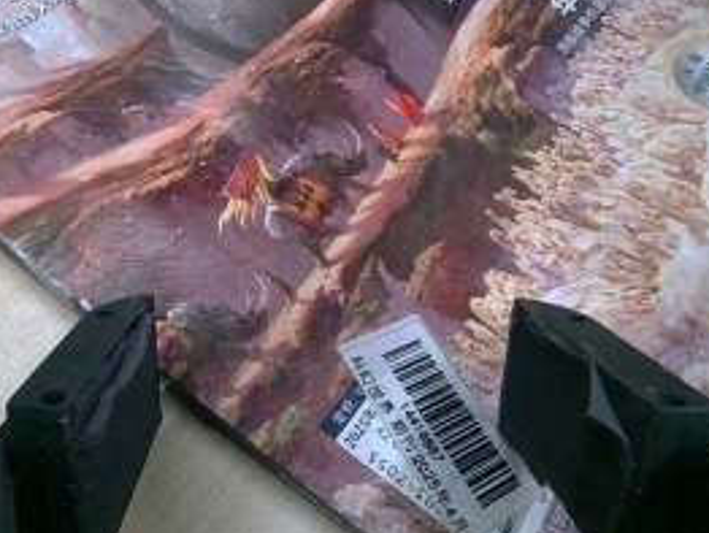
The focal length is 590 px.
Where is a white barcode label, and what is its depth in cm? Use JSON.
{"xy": [472, 474], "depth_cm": 10.7}
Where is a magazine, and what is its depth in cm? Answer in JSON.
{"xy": [342, 163], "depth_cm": 14.1}
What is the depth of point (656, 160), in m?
0.161
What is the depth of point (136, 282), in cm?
11.7
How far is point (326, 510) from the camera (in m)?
0.102
